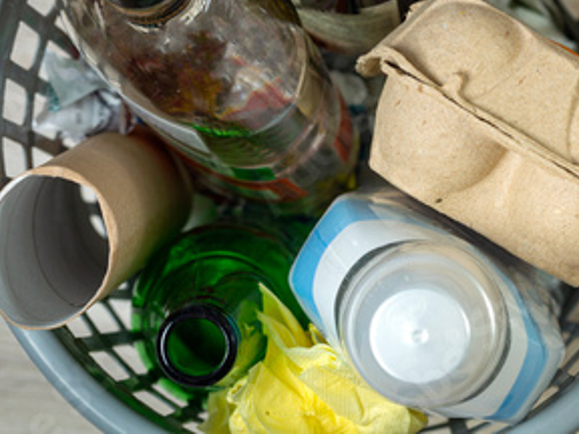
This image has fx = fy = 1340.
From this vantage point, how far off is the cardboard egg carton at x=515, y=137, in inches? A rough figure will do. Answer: 16 inches.
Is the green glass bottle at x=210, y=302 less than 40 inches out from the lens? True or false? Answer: True.
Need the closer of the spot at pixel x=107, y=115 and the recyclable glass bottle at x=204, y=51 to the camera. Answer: The recyclable glass bottle at x=204, y=51.
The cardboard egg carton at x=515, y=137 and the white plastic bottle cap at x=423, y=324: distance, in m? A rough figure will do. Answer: 0.06 metres.
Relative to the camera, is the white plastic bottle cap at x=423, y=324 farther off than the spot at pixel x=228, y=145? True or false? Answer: False.
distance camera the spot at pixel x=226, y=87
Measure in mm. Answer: 419 millimetres.
